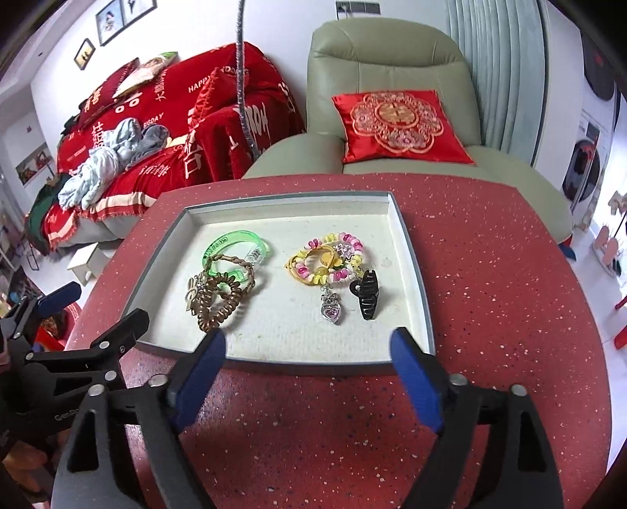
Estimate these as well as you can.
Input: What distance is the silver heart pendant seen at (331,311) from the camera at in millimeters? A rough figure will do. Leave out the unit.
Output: 213
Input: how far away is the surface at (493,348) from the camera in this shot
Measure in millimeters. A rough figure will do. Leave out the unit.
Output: 167
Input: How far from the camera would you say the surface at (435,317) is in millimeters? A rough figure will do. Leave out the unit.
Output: 201
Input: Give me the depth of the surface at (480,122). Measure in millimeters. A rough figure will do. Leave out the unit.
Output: 743
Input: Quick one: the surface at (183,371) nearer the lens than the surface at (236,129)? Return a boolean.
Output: true
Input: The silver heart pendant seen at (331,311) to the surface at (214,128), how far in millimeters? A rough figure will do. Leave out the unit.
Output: 696
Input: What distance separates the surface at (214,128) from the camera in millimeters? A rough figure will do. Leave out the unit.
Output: 621
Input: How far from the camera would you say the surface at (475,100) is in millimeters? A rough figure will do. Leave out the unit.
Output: 687
